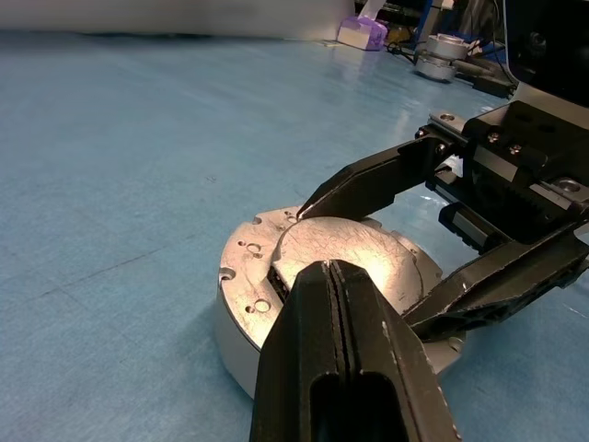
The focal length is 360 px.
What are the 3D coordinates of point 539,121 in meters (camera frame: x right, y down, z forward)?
(0.095, -0.040, 0.139)

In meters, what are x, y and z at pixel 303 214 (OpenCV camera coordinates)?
(0.003, -0.004, 0.146)

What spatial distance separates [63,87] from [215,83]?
0.17m

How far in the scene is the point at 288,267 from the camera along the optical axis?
0.12 m

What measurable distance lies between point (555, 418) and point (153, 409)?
0.525 ft

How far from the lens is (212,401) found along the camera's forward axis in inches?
4.96

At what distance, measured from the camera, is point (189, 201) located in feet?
0.73

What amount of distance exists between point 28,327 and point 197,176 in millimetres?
142

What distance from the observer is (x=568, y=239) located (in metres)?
0.12

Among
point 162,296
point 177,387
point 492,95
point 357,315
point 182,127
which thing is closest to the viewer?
point 357,315

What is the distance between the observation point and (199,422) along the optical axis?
120 mm

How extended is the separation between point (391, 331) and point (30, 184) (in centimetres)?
21.8

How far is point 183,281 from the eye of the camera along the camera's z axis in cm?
16.9

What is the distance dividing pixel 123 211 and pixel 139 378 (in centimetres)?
10.5

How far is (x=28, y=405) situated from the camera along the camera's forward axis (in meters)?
0.11

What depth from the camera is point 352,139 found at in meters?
0.39

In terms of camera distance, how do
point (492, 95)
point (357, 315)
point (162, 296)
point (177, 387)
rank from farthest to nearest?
point (492, 95) → point (162, 296) → point (177, 387) → point (357, 315)

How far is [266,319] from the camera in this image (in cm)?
11.0

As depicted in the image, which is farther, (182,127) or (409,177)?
(182,127)

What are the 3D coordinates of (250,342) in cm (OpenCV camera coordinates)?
(-1.3, 3.4, 10.4)

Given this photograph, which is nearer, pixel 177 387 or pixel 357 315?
pixel 357 315

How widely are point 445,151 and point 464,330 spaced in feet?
0.26
